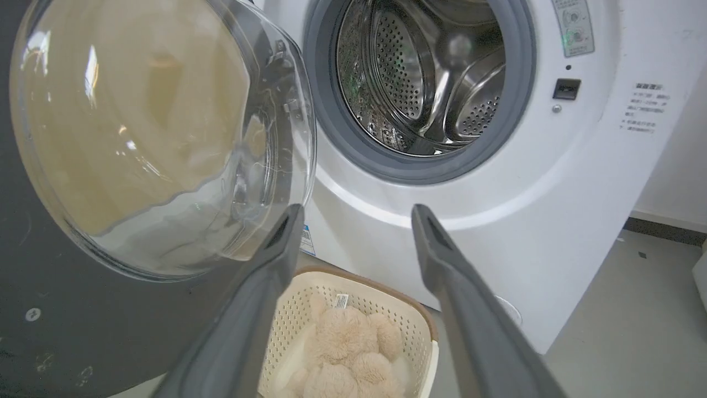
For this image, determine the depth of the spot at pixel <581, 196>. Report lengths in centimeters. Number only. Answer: 31.6
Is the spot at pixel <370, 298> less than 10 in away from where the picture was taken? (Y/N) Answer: N
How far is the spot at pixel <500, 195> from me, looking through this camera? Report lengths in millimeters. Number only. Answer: 388
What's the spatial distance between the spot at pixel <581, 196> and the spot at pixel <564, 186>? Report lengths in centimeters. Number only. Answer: 2.2
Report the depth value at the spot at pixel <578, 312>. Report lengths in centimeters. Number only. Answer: 56.8
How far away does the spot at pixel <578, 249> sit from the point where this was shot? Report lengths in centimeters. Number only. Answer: 34.9
